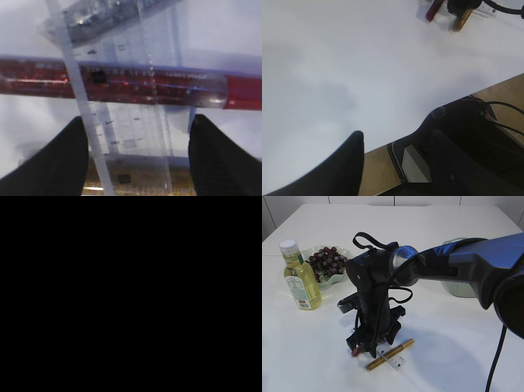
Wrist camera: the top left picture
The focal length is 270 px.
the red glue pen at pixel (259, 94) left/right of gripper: Right.
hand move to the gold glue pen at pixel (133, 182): Left: 0.2 cm, down: 2.8 cm, back: 0.8 cm.
